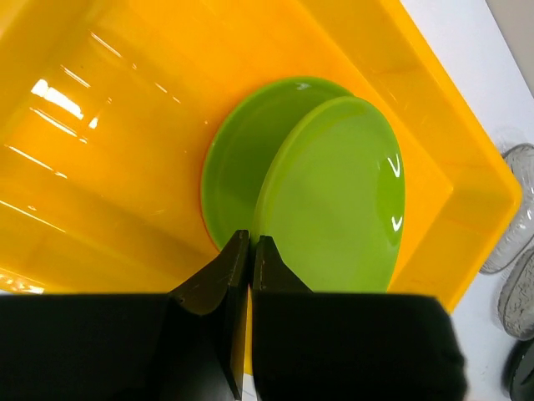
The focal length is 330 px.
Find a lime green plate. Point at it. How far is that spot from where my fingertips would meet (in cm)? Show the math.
Where the fingertips would meet: at (253, 240), depth: about 14.9 cm
Lime green plate: at (245, 145), depth: about 22.2 cm
Forward = object depth - fingertip depth = 22.2 - 14.9 = 7.3 cm
Right of the fingertips: about -0.8 cm
Down from the fingertips: about -5.6 cm
Distance = sqrt(forward^2 + right^2 + down^2) = sqrt(7.3^2 + (-0.8)^2 + (-5.6)^2) = 9.2 cm
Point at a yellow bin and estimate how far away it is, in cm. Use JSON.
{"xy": [119, 89], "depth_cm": 19.8}
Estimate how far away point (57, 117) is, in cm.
18.8
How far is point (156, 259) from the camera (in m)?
0.231
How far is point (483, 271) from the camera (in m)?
0.402
